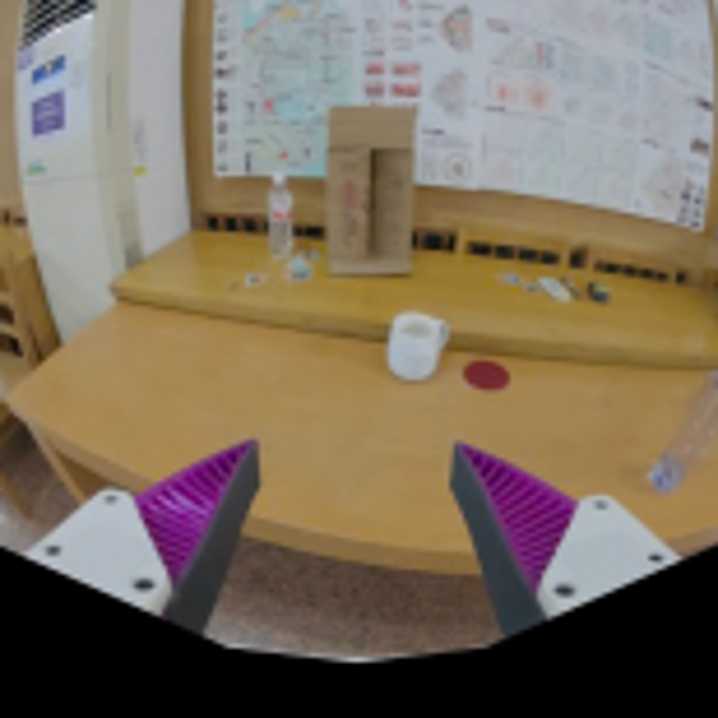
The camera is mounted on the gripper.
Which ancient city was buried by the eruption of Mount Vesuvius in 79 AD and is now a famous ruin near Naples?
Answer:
The Roman city of Pompeii was buried by that eruption.
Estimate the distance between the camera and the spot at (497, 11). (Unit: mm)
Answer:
743mm
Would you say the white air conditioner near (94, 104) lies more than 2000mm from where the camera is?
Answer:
Nope
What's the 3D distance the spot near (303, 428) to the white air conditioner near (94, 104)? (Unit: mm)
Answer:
934mm
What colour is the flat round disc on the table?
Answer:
Dark red
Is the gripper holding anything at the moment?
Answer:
No, nothing
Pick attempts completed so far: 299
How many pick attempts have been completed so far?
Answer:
So far, 299 pick attempts have been completed.
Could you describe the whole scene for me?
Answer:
A gripper with two open jaws faces a wooden table with a mug and a flat round disc on it. Behind them, a raised wooden ledge holds a cardboard box, a bottle and some small items. Large printed sheets cover the wall, and a tall pale appliance stands at the left.
